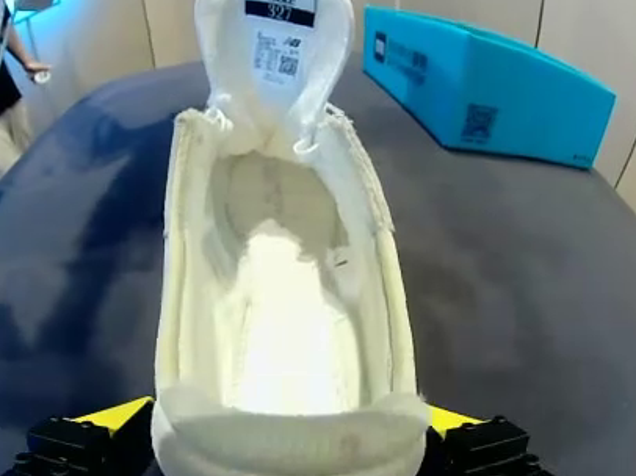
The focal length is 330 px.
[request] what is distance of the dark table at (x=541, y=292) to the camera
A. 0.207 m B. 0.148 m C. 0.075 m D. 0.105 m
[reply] A
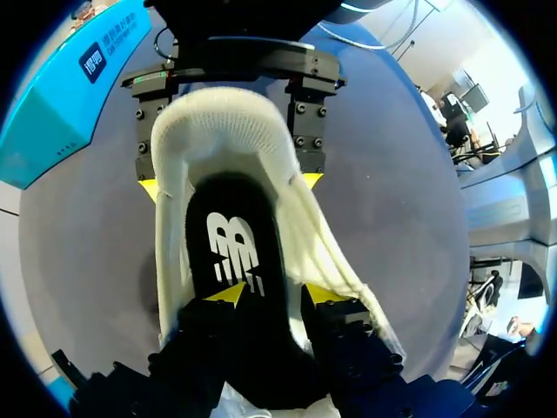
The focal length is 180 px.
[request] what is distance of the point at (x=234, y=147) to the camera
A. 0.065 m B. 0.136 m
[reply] A
